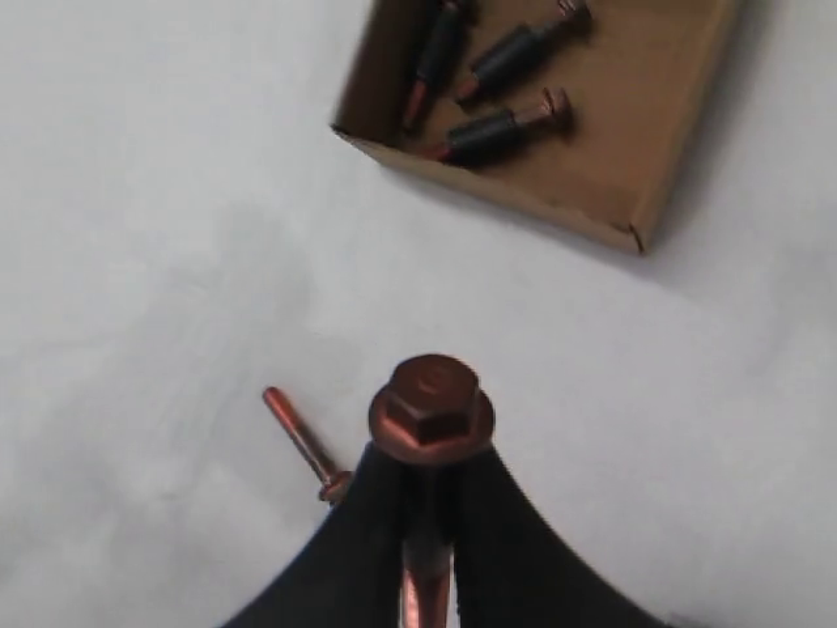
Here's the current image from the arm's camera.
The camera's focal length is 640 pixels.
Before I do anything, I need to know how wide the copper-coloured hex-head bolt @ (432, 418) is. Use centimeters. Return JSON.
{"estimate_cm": 1.9}

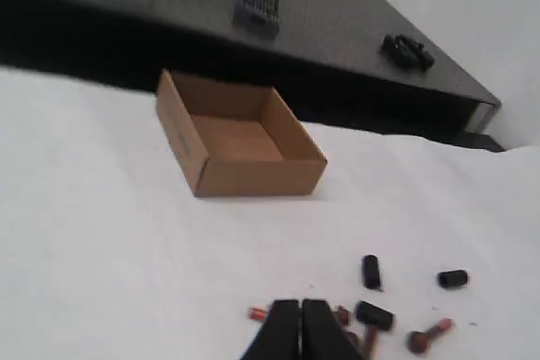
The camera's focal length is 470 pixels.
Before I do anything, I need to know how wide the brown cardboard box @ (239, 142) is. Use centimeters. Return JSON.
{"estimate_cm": 15.7}

